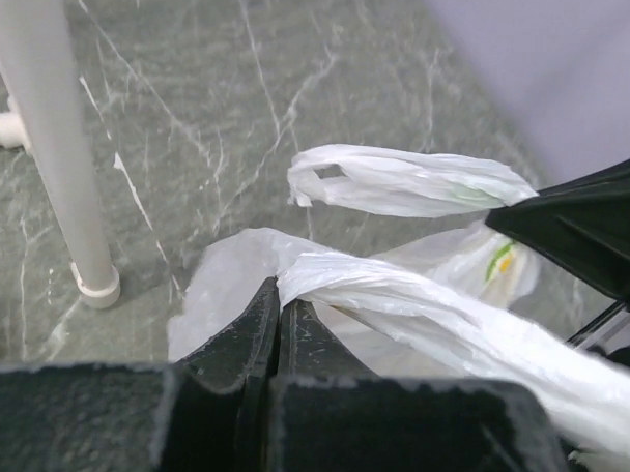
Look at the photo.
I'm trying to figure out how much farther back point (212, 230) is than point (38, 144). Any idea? 28.6 centimeters
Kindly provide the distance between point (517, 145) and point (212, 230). 52.3 centimeters
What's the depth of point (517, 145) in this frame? 73.0 centimeters
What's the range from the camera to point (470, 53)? 81.7 centimeters
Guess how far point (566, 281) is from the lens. 63.5 centimeters
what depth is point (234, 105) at 57.0 centimeters
